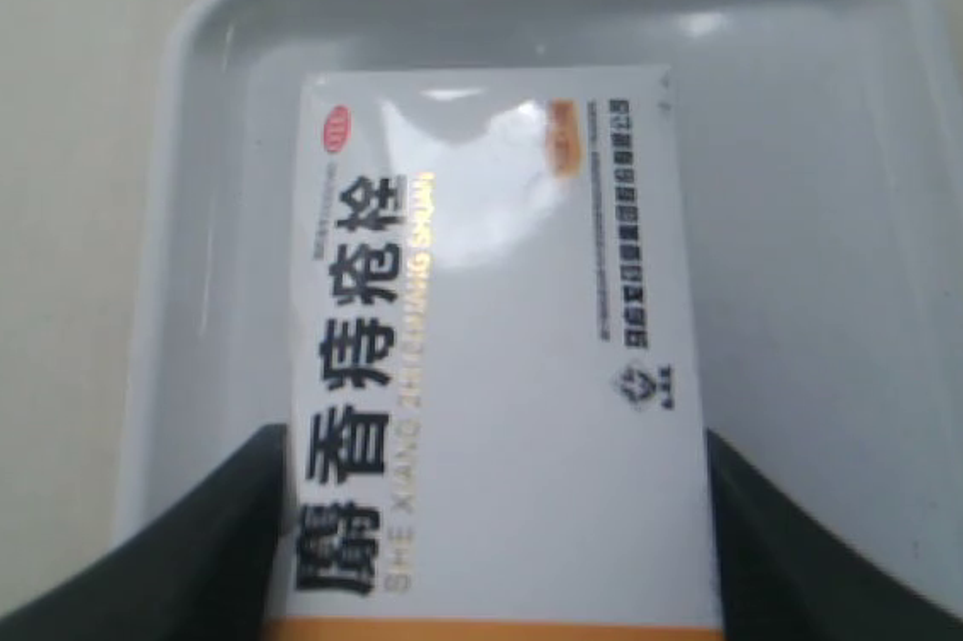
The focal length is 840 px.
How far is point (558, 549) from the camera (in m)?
0.08
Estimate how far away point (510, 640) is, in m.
0.09
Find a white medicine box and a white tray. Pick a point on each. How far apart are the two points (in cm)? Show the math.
White medicine box: pixel (491, 387), depth ≈ 9.8 cm
White tray: pixel (866, 234), depth ≈ 19.4 cm
Gap in the image plane ≈ 8.9 cm
Depth gap = 19.4 − 9.8 = 9.6 cm
Straight-line distance = √(gap in the image plane² + depth gap²) = √(8.9² + 9.6²) = 13.1 cm
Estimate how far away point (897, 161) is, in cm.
19.9
